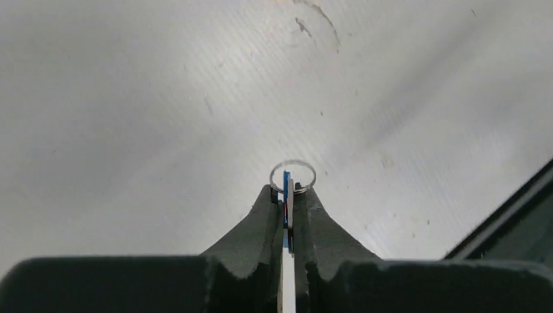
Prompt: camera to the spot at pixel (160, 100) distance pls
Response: approx. 22.0 cm

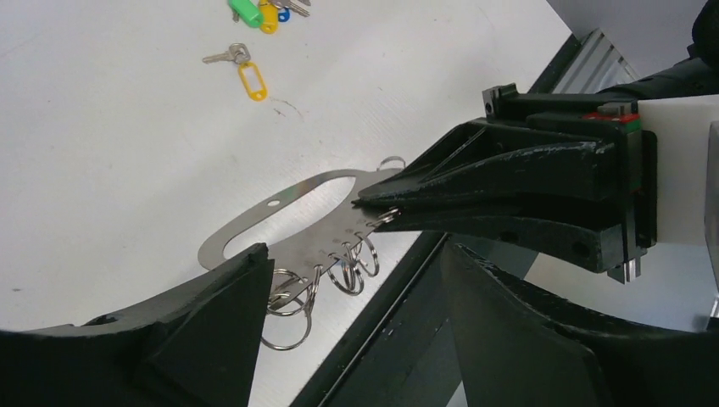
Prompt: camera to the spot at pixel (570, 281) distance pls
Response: approx. 56.1 cm

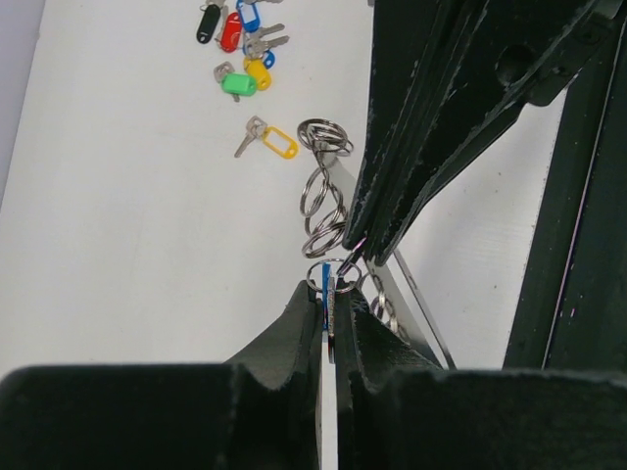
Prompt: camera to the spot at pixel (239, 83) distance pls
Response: approx. 50.0 cm

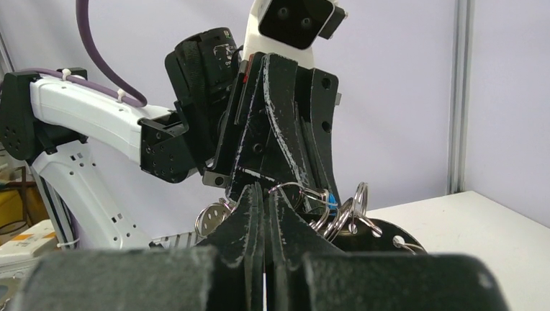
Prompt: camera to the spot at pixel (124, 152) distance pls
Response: approx. 34.3 cm

